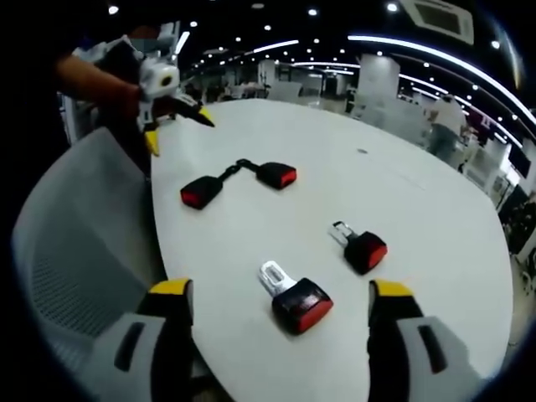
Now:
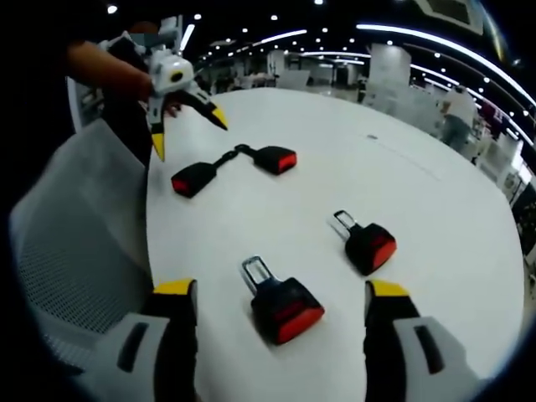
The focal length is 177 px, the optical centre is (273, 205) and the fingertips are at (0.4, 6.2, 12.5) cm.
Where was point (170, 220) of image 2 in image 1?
[183, 231]
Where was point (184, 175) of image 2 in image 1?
[192, 188]
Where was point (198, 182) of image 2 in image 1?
[206, 195]
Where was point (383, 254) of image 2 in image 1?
[377, 257]
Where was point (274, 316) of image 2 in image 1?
[292, 310]
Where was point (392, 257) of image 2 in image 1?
[383, 259]
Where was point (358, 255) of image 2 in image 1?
[356, 259]
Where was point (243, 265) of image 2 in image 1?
[260, 270]
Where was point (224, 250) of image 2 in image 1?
[238, 257]
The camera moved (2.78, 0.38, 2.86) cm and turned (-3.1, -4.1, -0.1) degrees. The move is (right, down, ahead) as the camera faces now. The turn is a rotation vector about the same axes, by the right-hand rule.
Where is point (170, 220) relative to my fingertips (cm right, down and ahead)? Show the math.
Same point in image 1: (183, 231)
Lens distortion: too large to triangulate
Depth by eye ≈ 22.3 cm
Right of the camera ≈ -14.9 cm
Down from the camera ≈ 2.2 cm
Offset = (right, down, depth) - fingertips = (-14.9, 2.2, 22.3) - (0.4, 6.2, 12.5) = (-15.3, -4.0, 9.8) cm
Between the fingers? no
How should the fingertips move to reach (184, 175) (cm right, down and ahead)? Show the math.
Same point in image 1: (192, 188)
Lens distortion: too large to triangulate
Depth by eye ≈ 26.1 cm
Right of the camera ≈ -14.6 cm
Down from the camera ≈ -4.9 cm
Offset = (right, down, depth) - fingertips = (-14.6, -4.9, 26.1) - (0.4, 6.2, 12.5) = (-15.0, -11.1, 13.6) cm
Between the fingers? no
